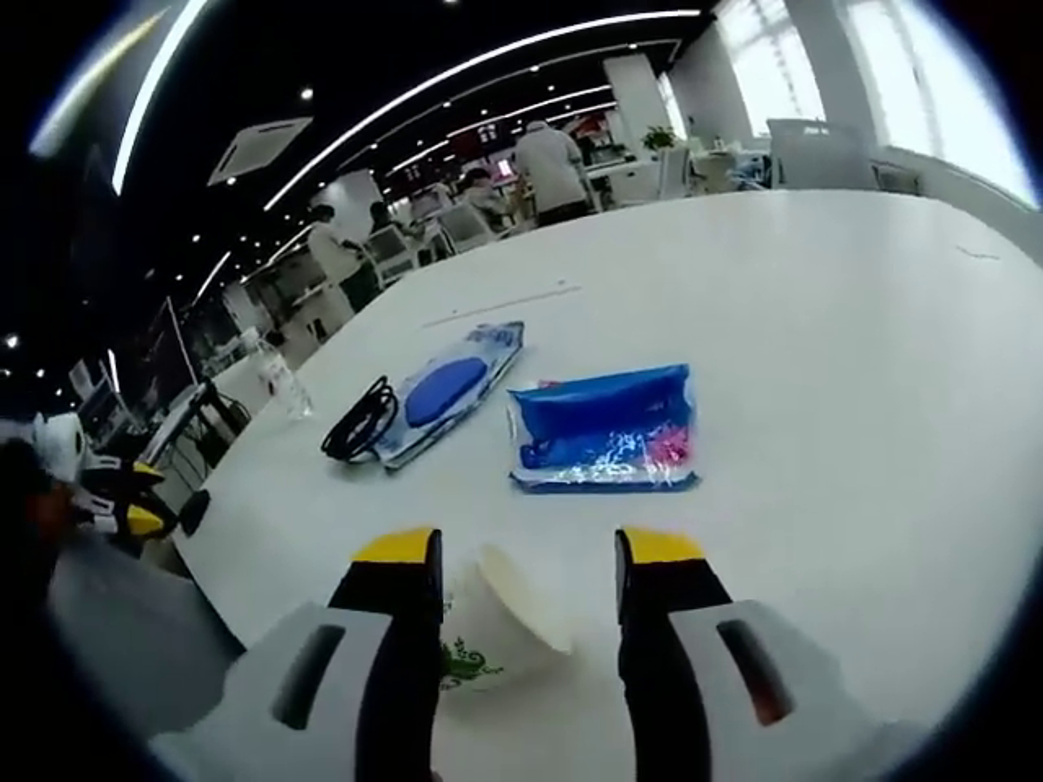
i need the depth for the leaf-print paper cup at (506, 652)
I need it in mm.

Roughly 141 mm.

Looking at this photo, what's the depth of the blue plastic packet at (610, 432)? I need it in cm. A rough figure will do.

I'd estimate 23 cm.

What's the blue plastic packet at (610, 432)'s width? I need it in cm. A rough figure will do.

I'd estimate 8 cm.

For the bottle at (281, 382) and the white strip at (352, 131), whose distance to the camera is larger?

Farther: the white strip

